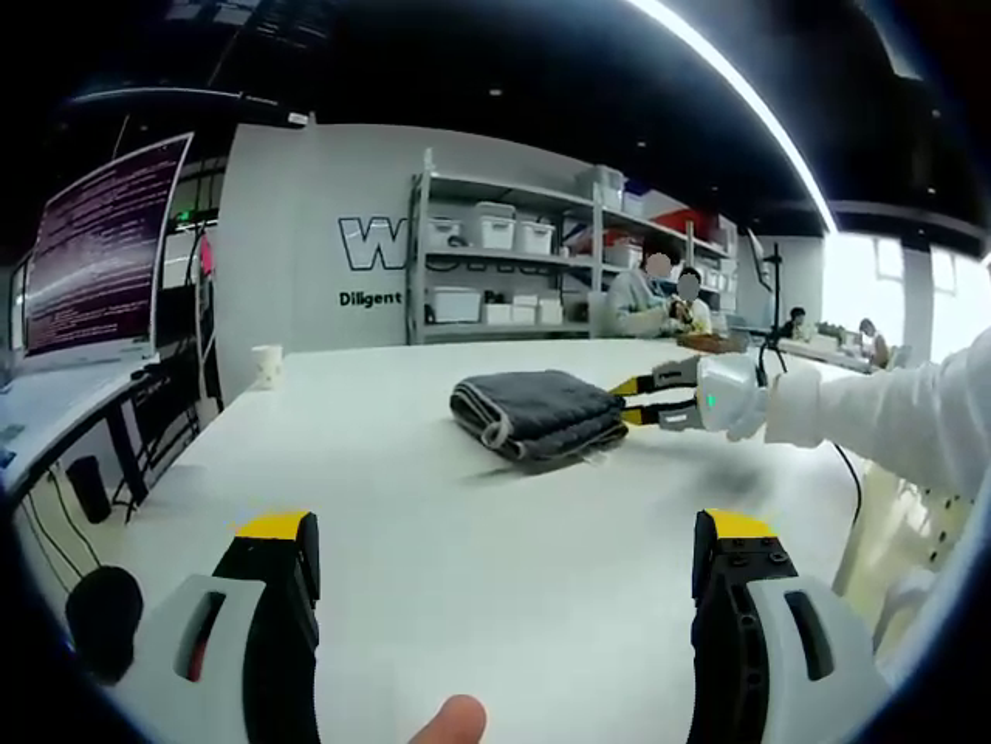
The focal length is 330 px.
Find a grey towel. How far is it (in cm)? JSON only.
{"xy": [548, 414], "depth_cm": 34.7}
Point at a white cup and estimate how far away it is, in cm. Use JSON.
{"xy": [267, 355], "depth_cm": 52.7}
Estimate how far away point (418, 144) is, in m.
2.373
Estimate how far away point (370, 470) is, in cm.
31.1
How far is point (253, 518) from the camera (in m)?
0.200
